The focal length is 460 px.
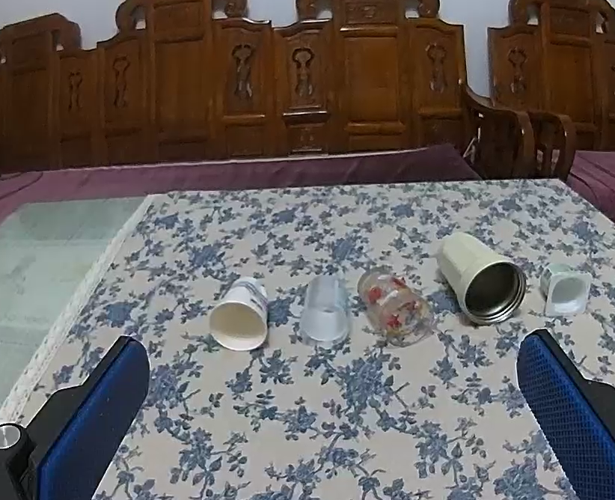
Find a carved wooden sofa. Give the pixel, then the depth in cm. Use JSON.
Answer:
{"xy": [261, 89], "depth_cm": 157.4}

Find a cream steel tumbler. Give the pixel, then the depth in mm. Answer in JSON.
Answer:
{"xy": [482, 276], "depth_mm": 572}

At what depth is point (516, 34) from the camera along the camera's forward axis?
4.821ft

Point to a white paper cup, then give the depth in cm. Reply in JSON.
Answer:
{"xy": [240, 313], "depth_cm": 53.7}

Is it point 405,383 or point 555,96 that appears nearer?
point 405,383

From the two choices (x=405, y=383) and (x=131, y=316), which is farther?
(x=131, y=316)

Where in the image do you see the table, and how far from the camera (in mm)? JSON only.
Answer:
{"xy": [29, 269], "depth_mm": 748}

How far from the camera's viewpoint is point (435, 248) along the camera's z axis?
0.752 metres

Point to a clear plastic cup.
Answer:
[325, 310]

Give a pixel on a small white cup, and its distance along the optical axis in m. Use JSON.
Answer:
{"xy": [565, 287], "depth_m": 0.547}

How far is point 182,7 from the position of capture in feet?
4.888

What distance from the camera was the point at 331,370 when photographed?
515 millimetres

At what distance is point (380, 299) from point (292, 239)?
290 mm

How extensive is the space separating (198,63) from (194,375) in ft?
4.435

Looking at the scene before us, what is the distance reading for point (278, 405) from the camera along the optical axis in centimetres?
47.4

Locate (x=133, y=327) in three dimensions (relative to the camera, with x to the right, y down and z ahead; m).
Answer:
(-0.237, 0.108, 0.591)

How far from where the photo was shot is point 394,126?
1.589 metres

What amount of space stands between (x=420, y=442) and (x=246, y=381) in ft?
0.671

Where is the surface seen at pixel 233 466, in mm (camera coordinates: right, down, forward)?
(-73, 208, 403)

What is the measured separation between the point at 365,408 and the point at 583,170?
48.63 inches

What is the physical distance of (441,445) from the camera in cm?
40.8

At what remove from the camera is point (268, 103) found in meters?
1.587

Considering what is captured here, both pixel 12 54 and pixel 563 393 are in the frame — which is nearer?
pixel 563 393
